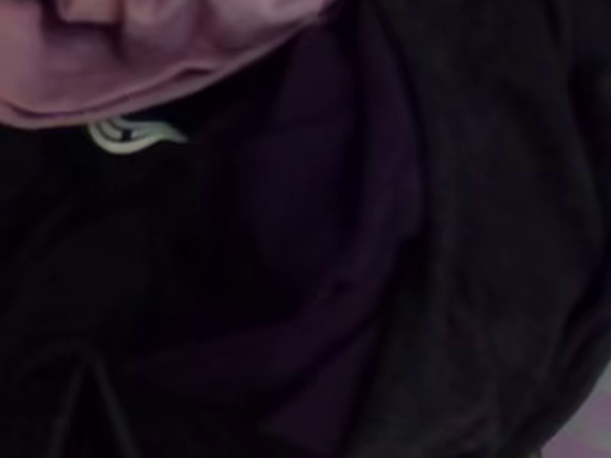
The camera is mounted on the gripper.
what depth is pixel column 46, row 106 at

13.5cm

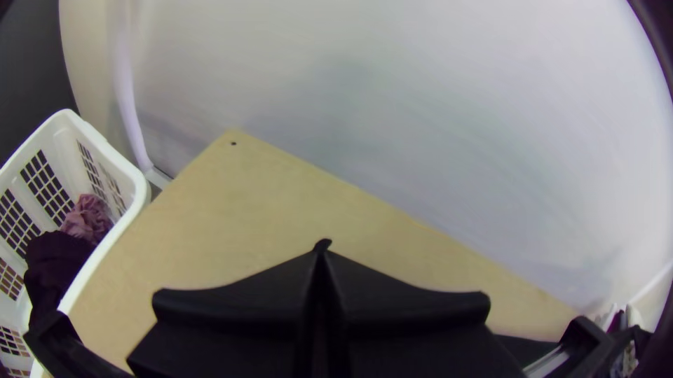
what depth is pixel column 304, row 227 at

25.0cm

